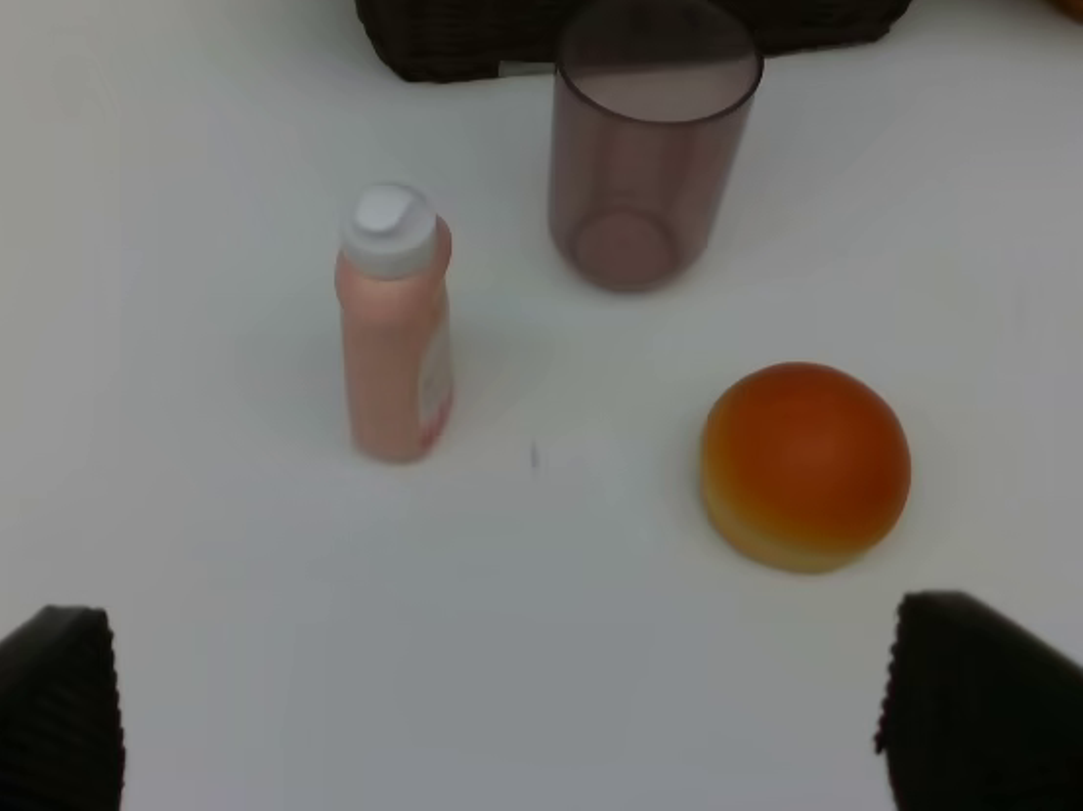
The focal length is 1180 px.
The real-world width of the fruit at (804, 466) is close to 6.5 cm.
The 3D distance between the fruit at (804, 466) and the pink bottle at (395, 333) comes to 13.2 cm.
